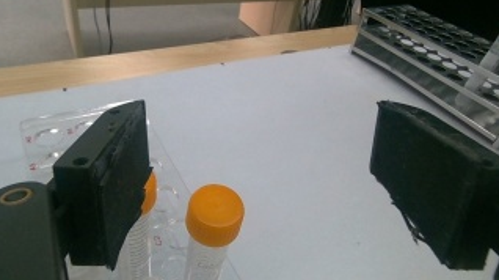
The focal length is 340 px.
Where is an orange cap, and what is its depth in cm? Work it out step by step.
Location: (215, 210)
Edges: (208, 246), (220, 186)
Span in pixels = sqrt((220 - 208)**2 + (246 - 186)**2) = 61 px
Real span ~ 2.2 cm
Depth = focal length * real span / span in pixels = 340 * 2.2 / 61 = 12.3 cm
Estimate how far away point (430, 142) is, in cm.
8.1
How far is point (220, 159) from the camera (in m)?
0.317
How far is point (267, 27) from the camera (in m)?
2.129
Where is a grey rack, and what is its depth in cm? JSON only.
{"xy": [416, 44], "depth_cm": 46.5}
